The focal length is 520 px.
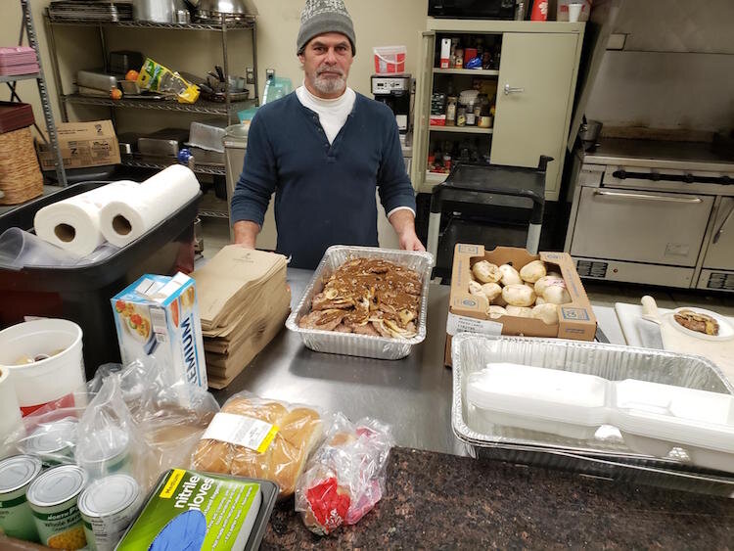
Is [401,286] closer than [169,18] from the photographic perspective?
Yes

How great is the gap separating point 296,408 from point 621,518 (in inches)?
21.5

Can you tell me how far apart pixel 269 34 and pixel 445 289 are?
3096 millimetres

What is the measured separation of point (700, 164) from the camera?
3088 millimetres

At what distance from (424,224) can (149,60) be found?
7.54 ft

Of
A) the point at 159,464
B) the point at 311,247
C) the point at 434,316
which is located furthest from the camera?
the point at 311,247

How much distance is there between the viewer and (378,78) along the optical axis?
343cm

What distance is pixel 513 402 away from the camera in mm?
836

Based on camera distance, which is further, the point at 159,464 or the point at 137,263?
the point at 137,263

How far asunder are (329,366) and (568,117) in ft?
9.05

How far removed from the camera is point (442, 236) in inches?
112

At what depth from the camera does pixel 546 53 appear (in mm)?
3148

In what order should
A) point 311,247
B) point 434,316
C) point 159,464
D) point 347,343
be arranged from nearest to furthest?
1. point 159,464
2. point 347,343
3. point 434,316
4. point 311,247

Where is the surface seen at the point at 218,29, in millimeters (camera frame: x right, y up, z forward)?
(-987, 1635, 3459)

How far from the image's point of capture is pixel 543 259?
1.35 metres

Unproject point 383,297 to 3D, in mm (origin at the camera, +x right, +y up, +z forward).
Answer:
(40, -54, 1300)

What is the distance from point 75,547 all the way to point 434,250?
6.45 ft

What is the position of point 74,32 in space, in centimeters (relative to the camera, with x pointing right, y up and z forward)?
(-222, 184, 395)

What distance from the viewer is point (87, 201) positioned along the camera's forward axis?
0.95 metres

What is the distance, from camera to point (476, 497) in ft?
2.67

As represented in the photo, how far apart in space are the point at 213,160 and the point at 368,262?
8.84 feet

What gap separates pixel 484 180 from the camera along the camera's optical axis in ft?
8.19
